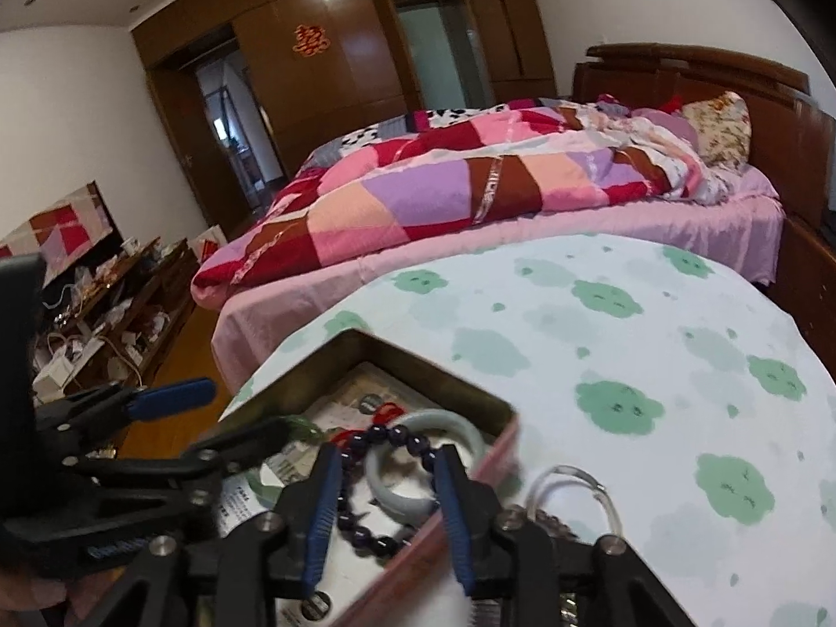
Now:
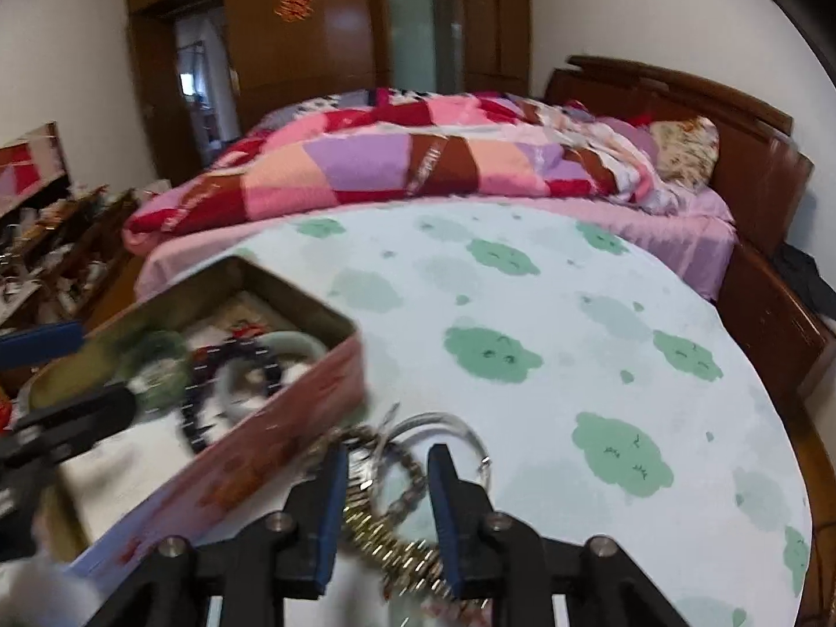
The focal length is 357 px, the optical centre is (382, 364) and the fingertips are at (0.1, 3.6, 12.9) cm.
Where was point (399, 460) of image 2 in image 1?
[557, 527]
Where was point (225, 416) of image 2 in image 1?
[378, 503]
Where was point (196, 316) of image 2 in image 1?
[317, 394]
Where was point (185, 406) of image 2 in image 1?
[335, 497]
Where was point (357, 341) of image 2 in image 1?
[515, 423]
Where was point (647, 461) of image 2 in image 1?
[755, 491]
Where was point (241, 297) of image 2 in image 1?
[362, 370]
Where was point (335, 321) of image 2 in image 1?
[476, 395]
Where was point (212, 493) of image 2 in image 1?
[396, 589]
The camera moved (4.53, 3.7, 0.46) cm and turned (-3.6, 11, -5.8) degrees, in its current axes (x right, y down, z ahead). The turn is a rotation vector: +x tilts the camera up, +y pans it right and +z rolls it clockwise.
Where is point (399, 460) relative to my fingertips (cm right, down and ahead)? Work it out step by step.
Match in image 1: (557, 527)
Lens distortion: too large to triangulate
Depth ≈ 18.0 cm
Right of the camera ≈ 0.9 cm
Down from the camera ≈ 5.0 cm
Offset = (right, down, depth) - fingertips = (0.9, 5.0, 18.0) - (0.1, 3.6, 12.9) = (0.8, 1.4, 5.1) cm
Between the fingers? no
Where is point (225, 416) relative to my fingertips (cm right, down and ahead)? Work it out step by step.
Match in image 1: (378, 503)
Lens distortion: too large to triangulate
Depth ≈ 19.9 cm
Right of the camera ≈ -9.5 cm
Down from the camera ≈ 3.2 cm
Offset = (right, down, depth) - fingertips = (-9.5, 3.2, 19.9) - (0.1, 3.6, 12.9) = (-9.6, -0.4, 7.0) cm
Between the fingers? no
